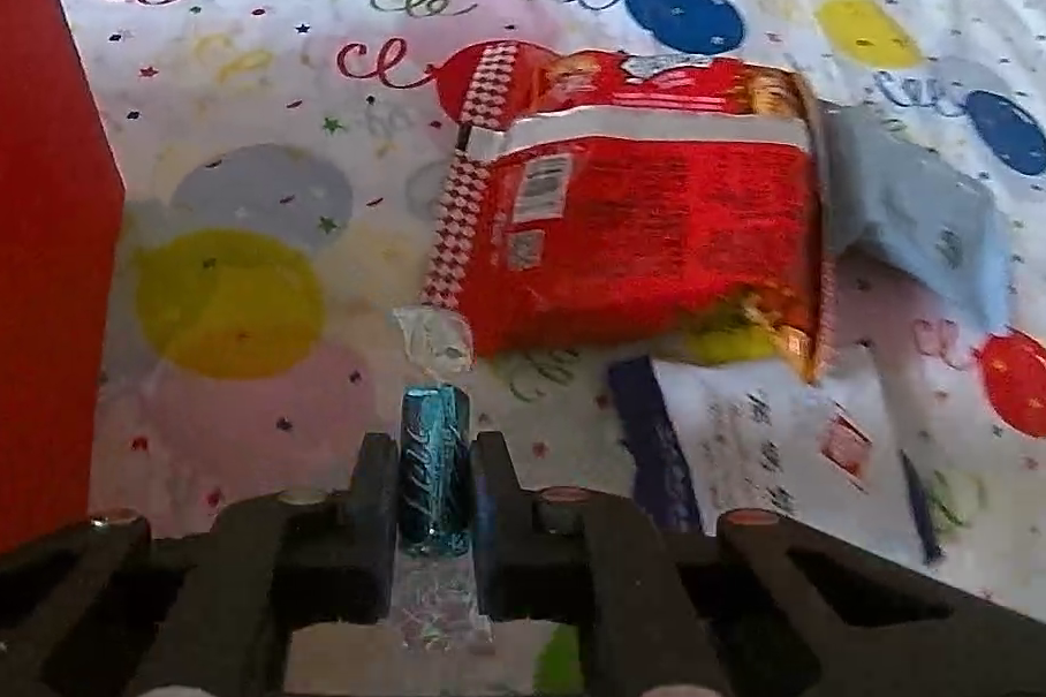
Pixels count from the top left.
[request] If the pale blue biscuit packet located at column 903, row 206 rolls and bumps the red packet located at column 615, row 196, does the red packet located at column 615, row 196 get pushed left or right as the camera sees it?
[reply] Left.
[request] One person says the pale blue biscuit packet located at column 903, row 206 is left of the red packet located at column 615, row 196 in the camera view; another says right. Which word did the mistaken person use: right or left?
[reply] Left.
